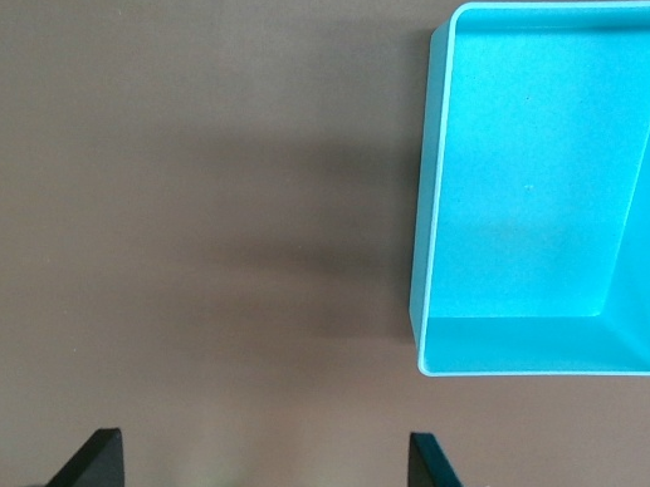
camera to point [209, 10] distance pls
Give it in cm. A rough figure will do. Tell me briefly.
Relative to the camera, point [209, 10] sits at a depth of 45 cm.
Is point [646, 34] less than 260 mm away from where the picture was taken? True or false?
False
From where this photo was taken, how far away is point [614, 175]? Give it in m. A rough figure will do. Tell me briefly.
The distance from the camera to point [614, 175] is 0.51 m.
